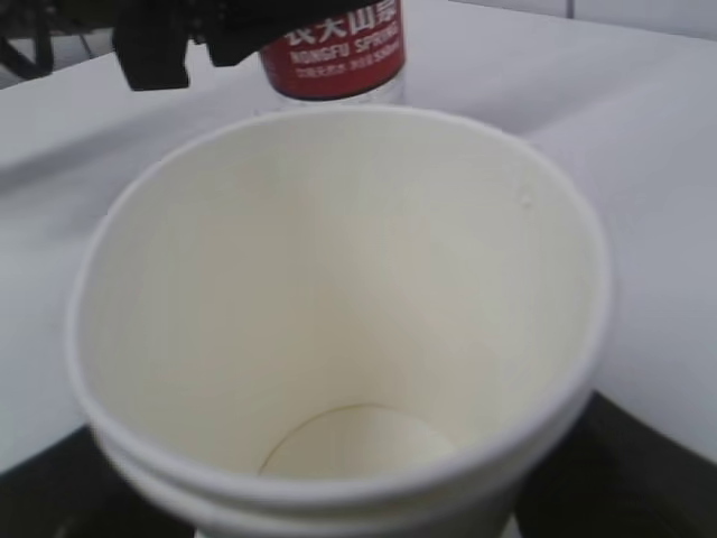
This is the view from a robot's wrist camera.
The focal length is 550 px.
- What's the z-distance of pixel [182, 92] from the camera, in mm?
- 493 mm.
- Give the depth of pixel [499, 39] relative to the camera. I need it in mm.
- 443 mm.
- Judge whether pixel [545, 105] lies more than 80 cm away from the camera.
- No.
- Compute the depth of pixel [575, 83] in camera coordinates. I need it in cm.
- 35.1 cm.
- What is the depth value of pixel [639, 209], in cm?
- 23.6 cm.
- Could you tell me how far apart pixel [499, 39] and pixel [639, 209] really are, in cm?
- 25.6 cm.
